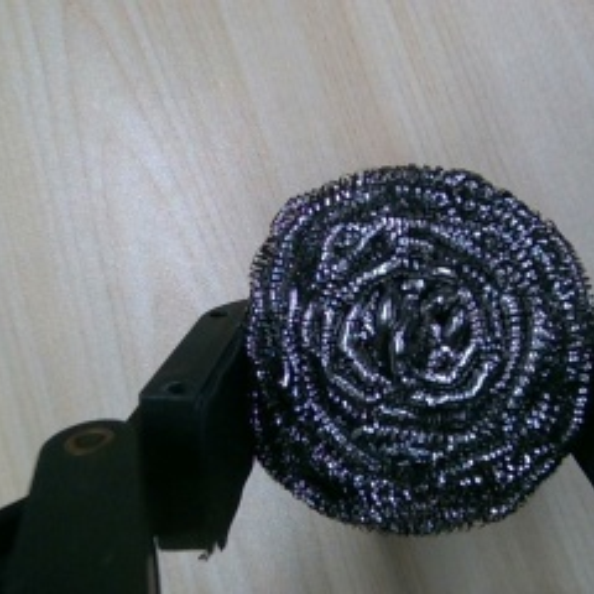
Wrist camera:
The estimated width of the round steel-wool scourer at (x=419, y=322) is 4.7cm.
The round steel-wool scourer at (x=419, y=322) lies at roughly 7.1cm from the camera.
